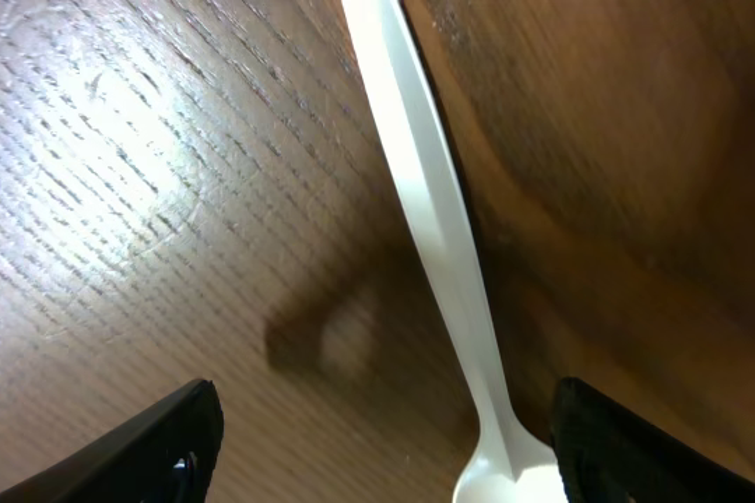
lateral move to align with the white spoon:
3.5cm right.
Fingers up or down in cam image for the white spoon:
Down.
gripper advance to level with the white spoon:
1.1cm.
